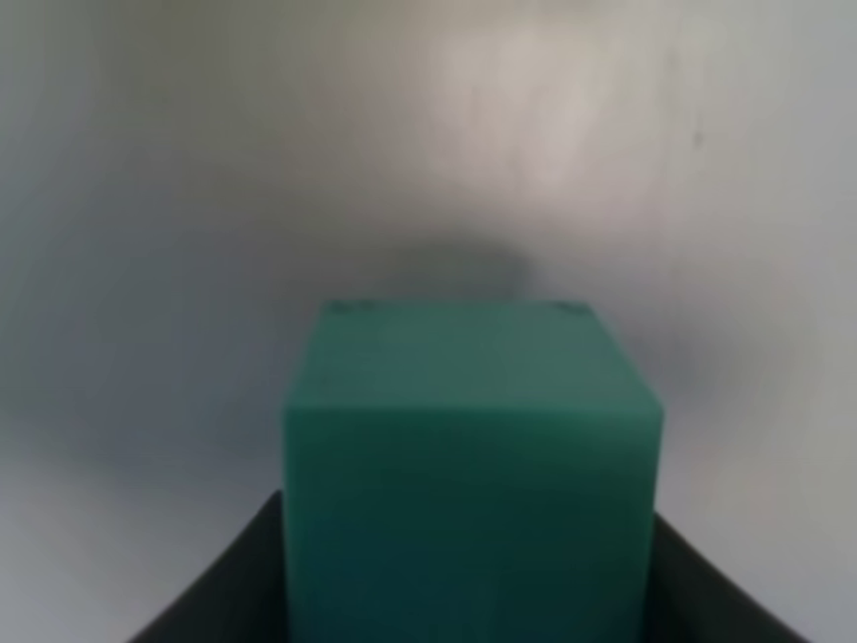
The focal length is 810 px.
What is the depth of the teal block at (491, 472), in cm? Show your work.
Real span ≈ 3.8 cm
Edges: (285, 472), (655, 472)
Span in the image = 655 − 285 = 370 px
Depth = focal length × real span / span in the image = 810 × 3.8 / 370 = 8.3 cm
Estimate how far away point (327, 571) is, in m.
0.086
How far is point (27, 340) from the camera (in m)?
0.142
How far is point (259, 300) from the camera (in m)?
0.141
